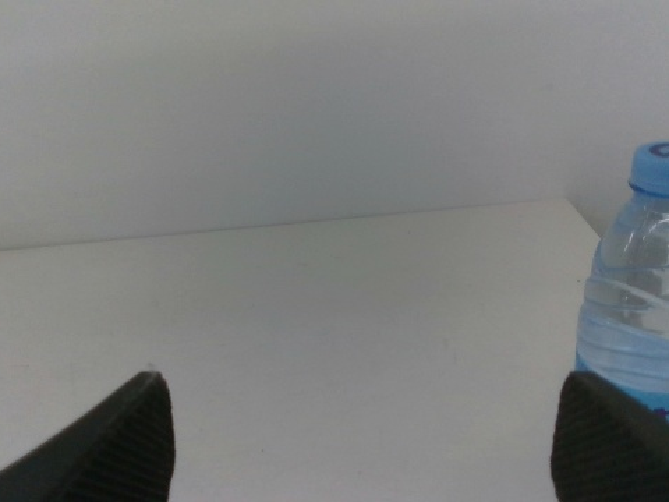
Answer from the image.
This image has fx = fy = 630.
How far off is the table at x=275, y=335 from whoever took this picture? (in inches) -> I'd say 18.3 in.
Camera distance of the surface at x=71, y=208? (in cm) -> About 63.7 cm.
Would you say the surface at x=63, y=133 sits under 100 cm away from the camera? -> Yes.
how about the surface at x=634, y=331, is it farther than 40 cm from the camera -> No.
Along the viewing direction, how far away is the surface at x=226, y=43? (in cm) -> Roughly 56.7 cm from the viewpoint.
